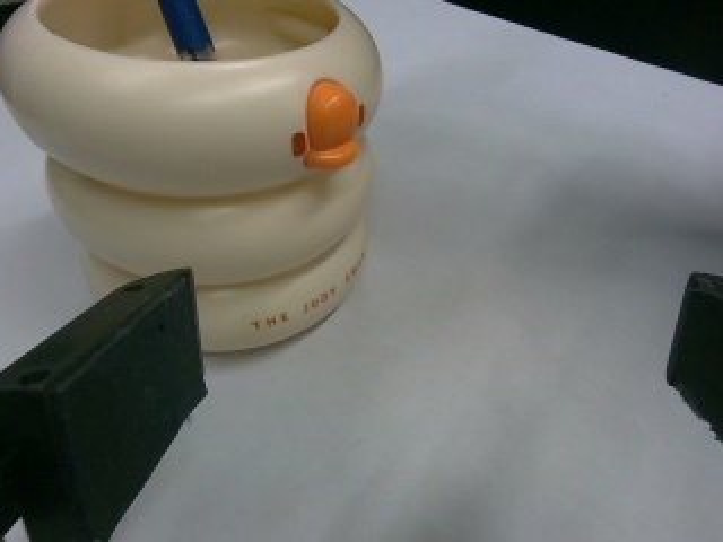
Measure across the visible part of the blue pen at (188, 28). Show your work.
Actual size ≈ 1.1 cm
Edge pixels: (170, 35), (204, 23)
Apparent size = √((204 - 170)² + (35 - 23)²) = 36 px
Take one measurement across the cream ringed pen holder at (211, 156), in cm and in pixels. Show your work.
Actual size ≈ 9.5 cm
Edge pixels: (46, 176), (369, 176)
Apparent size = 369 - 46 = 323 px
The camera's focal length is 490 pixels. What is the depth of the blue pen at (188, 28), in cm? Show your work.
Distance = focal length × actual size / apparent size = 490 × 1.1 / 36 = 15.0 cm
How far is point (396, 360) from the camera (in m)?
0.178
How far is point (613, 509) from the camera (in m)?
0.148
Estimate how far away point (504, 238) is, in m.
0.235
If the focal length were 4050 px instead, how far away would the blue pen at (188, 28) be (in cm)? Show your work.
Distance = focal length × actual size / apparent size = 4050 × 1.1 / 36 = 123.8 cm
